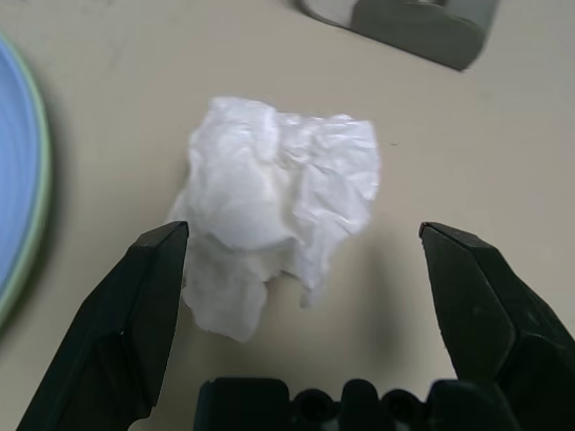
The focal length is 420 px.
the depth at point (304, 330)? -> 140 mm
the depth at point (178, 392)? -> 132 mm
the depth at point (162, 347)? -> 92 mm
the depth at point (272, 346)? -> 138 mm
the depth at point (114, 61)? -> 173 mm
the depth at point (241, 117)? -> 126 mm
